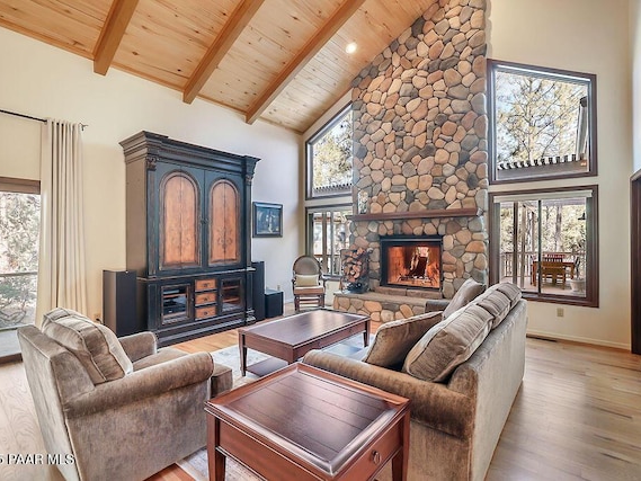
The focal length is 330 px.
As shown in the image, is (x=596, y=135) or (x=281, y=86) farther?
(x=281, y=86)

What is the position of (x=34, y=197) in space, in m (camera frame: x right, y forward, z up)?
(-3.46, 4.02, 0.52)

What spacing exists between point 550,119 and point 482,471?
4.84 metres

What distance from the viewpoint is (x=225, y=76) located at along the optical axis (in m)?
5.18

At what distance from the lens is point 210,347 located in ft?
13.8

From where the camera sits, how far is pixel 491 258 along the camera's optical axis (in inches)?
194

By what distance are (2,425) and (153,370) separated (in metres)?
1.61

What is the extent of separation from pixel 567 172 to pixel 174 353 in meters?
5.03

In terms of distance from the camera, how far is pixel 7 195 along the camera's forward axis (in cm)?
386

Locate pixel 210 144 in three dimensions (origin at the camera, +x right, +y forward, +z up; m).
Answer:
(-1.83, 5.51, 1.59)

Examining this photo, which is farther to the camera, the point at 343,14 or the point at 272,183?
the point at 272,183

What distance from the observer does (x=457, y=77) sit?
4.91 metres

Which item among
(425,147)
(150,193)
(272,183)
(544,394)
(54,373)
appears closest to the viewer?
(54,373)

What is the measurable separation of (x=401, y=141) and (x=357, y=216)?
1.44 meters

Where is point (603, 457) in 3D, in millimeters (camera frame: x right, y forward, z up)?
(1774, 2079, -1365)

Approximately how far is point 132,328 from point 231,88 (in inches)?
155

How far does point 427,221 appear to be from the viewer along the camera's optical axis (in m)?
5.19

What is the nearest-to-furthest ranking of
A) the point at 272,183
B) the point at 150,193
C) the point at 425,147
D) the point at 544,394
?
the point at 544,394, the point at 150,193, the point at 425,147, the point at 272,183

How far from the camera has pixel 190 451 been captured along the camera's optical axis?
2.05 meters

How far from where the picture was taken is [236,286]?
17.2ft

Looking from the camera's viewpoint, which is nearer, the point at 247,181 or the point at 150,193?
the point at 150,193

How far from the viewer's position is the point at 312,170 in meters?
7.23

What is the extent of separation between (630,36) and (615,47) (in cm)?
15
